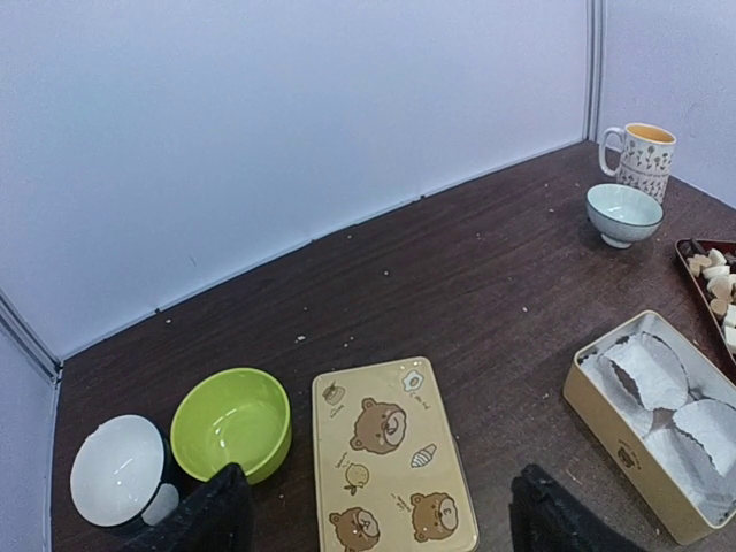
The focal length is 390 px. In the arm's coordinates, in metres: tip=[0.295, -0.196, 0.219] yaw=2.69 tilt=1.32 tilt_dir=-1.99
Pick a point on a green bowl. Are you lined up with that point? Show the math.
Green bowl: pixel (234, 419)
Going straight down, the gripper lands: below the image
Gap right in the image ≈ -0.172 m
Gap up in the image ≈ 0.146 m
Image right, in the arm's axes = (cos(yaw), sin(yaw)) = (cos(2.69), sin(2.69)) = (-0.900, 0.436)
Image up, in the arm's axes = (-sin(yaw), cos(yaw)) = (-0.436, -0.900)
Move = gap right × image right + gap up × image up = -0.172 × (-0.900, 0.436) + 0.146 × (-0.436, -0.900) = (0.091, -0.206) m
Target = tip + move = (0.295, -0.196) + (0.091, -0.206) = (0.386, -0.402) m
Distance to move = √(0.091² + (-0.206)²) = 0.225 m
Lined up (within 0.02 m)? 0.225 ≥ 0.02, so no
